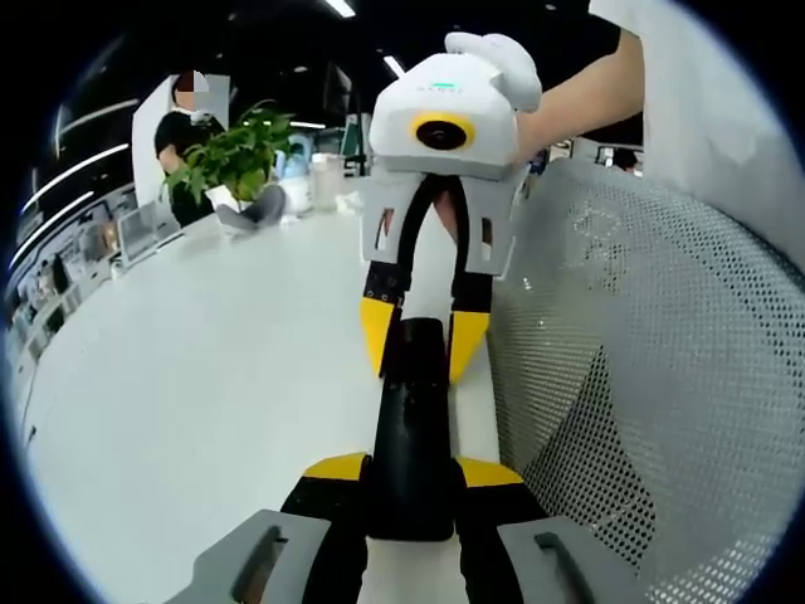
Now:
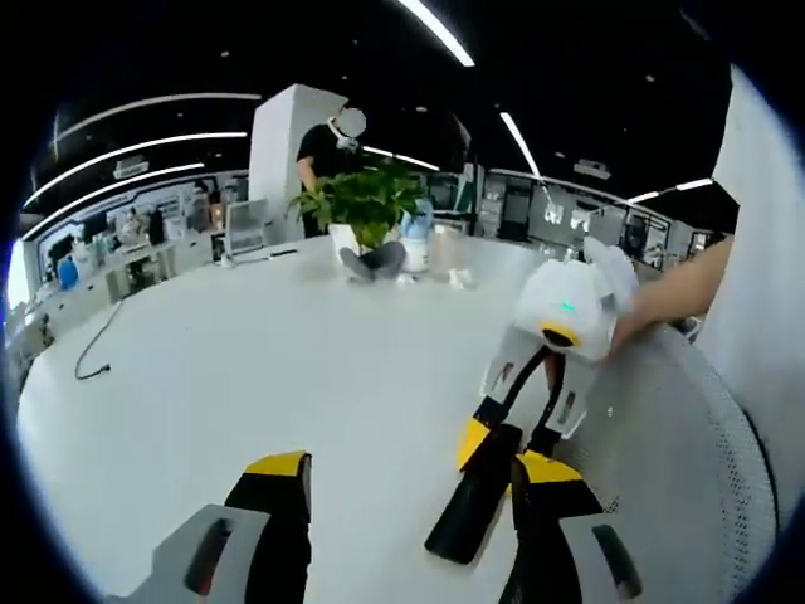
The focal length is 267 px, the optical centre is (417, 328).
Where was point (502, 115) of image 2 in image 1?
[386, 59]
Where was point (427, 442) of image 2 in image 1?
[322, 373]
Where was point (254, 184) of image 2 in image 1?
[141, 192]
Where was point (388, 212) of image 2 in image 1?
[261, 159]
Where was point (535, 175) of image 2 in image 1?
hidden
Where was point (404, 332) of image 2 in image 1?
[287, 265]
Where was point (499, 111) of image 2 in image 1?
[383, 55]
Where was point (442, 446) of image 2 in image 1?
[343, 372]
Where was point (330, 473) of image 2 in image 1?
[210, 452]
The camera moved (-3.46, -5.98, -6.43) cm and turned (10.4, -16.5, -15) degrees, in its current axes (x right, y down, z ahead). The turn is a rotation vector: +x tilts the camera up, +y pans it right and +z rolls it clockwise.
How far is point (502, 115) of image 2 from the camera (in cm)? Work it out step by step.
Same point in image 1: (386, 59)
Lens distortion: too large to triangulate
Depth ~ 273.2 cm
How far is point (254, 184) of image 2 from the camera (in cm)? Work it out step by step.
Same point in image 1: (141, 192)
Lens distortion: too large to triangulate
Depth ~ 243.2 cm
